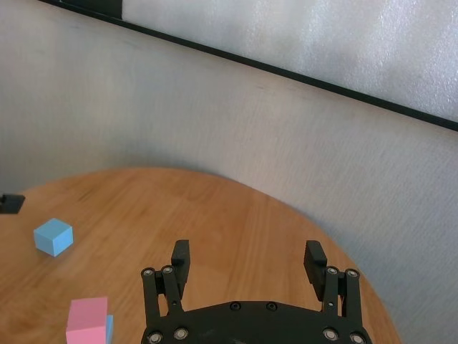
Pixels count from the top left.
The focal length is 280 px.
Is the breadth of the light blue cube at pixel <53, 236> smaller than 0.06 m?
Yep
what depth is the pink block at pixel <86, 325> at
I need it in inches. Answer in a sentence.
Measured from the camera, the pink block at pixel <86, 325> is 9.3 in away.
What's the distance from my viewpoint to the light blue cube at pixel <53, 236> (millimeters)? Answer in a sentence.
The light blue cube at pixel <53, 236> sits 345 mm from the camera.
